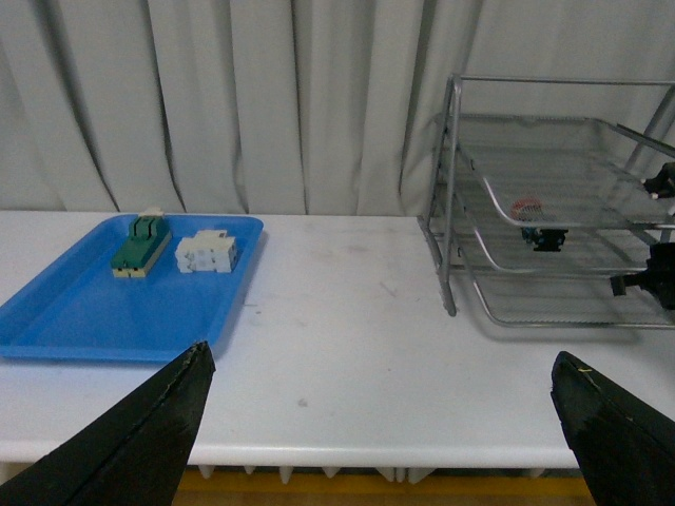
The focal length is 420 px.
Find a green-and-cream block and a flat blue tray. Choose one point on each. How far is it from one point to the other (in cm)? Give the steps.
Green-and-cream block: at (140, 248), depth ≈ 60.5 cm
Flat blue tray: at (96, 317), depth ≈ 51.9 cm
Offset across the image ≈ 9.0 cm
Depth offset = 60.5 − 51.9 = 8.6 cm
Total distance = √(offset across the image² + depth offset²) = √(9.0² + 8.6²) = 12.4 cm
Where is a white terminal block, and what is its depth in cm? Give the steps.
Position in the image: (206, 254)
Opposite edges: (175, 251), (235, 251)
Size in pixels = 235 − 175 = 60 px
Real size ≈ 8.3 cm
Depth = focal length × real size ÷ size in pixels = 420 × 8.3 ÷ 60 = 58.1 cm
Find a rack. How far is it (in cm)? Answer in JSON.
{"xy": [548, 158], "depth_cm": 68.5}
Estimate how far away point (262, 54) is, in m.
0.604
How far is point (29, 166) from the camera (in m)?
0.726
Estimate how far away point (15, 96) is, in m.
0.657
